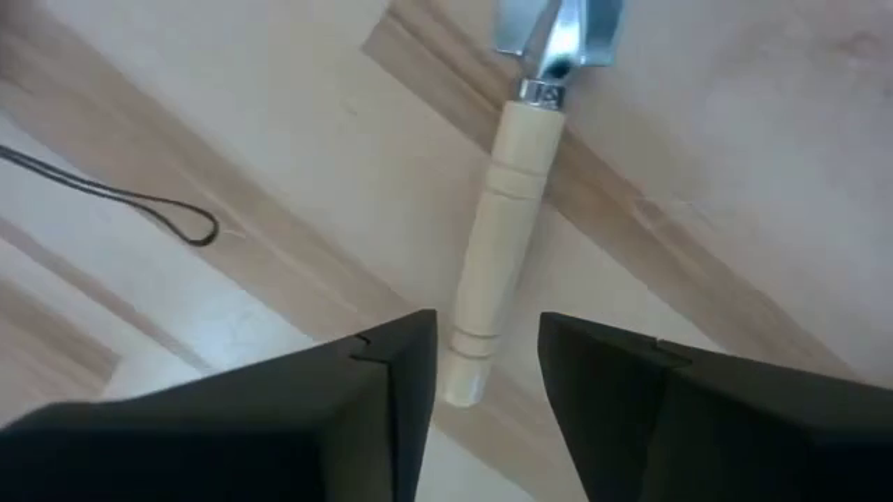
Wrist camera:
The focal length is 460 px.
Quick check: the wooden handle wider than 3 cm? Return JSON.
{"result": false}
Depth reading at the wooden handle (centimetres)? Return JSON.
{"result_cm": 11.5}
